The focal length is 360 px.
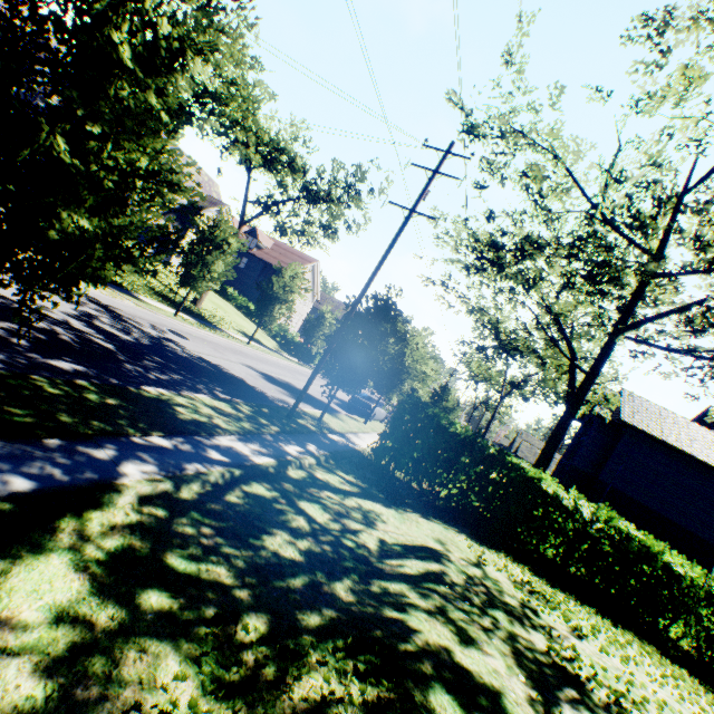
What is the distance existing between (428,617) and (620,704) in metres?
3.42

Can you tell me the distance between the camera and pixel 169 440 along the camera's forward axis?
6.89 m

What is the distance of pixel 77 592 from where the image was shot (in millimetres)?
3410

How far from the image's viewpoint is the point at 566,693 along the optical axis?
17.2ft

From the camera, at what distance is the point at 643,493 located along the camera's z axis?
18.9m

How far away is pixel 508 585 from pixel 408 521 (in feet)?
8.86

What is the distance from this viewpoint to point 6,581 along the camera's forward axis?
3.16 meters

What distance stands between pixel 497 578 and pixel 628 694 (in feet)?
8.89

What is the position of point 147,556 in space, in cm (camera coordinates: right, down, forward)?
(-249, 237, 425)

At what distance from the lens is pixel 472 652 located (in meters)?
5.07

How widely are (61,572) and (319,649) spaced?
2.82 metres

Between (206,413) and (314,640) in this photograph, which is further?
(206,413)

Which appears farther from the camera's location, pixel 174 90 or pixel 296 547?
pixel 296 547

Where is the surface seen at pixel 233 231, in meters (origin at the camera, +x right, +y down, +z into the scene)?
(-6.81, -6.94, 19.73)

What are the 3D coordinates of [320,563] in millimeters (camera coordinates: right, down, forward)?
(-591, 3374, 5820)

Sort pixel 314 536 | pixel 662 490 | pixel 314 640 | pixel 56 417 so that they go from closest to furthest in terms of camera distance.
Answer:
pixel 314 640 → pixel 56 417 → pixel 314 536 → pixel 662 490

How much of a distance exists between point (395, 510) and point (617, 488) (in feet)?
52.3

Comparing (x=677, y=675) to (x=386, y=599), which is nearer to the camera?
(x=386, y=599)

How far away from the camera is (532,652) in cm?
592

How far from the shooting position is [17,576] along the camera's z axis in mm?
3256

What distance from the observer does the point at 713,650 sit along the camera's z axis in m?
10.1

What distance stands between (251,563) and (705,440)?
25428 millimetres

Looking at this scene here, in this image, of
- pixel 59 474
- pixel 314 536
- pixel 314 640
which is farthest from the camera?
pixel 314 536
